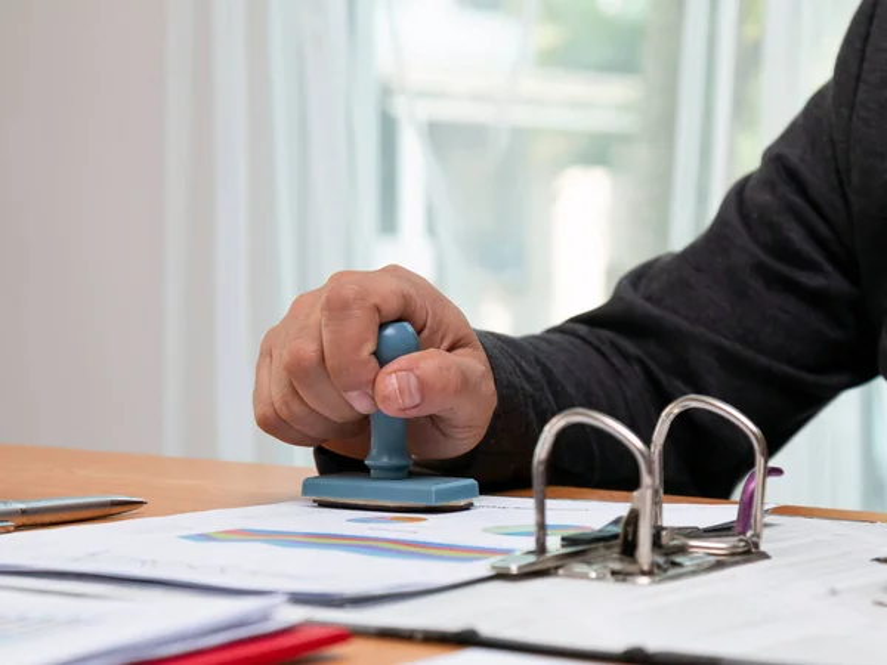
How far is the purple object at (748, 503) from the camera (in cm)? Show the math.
Edge pixels: (778, 466), (736, 534)
Actual span ≈ 3.0 cm
Apparent span = √((778 − 736)² + (534 − 466)²) = 80 px
Focal length ≈ 2440 px
Distance = focal length × actual span / apparent span = 2440 × 3.0 / 80 = 91.5 cm
